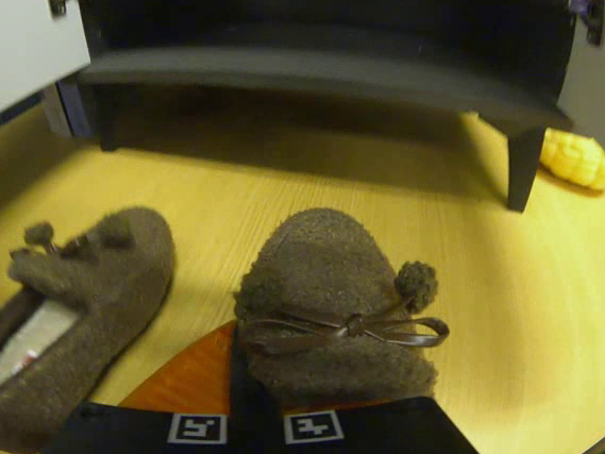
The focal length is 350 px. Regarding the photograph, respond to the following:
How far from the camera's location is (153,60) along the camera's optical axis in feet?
0.873

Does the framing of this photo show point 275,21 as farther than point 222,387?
Yes

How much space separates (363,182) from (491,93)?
0.522ft

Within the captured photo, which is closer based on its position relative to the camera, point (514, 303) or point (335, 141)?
point (514, 303)

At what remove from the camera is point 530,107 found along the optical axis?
21.4 cm

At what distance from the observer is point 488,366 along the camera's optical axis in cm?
19.0

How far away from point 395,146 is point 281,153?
13.6cm

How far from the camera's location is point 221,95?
483 mm

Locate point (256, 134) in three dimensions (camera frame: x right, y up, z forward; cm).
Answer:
(-5.4, 12.7, 39.6)

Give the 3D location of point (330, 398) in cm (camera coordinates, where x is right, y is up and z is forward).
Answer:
(1.1, -6.3, 9.6)

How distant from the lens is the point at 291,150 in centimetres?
37.1

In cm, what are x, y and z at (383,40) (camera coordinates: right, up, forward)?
(10.3, 23.6, 33.2)

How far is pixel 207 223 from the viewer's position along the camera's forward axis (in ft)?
0.935

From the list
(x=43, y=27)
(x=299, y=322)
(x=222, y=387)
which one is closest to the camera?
(x=222, y=387)

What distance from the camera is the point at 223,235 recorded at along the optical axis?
0.277 m

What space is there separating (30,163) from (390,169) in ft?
1.495

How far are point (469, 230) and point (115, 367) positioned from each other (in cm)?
30.5

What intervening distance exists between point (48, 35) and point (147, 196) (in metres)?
0.208

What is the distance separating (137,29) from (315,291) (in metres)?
0.416

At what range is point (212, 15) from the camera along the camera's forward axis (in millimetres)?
433

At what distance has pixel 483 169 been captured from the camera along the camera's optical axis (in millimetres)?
354

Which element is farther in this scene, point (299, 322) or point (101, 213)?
point (101, 213)

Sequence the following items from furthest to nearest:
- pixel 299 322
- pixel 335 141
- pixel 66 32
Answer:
pixel 335 141 > pixel 66 32 > pixel 299 322
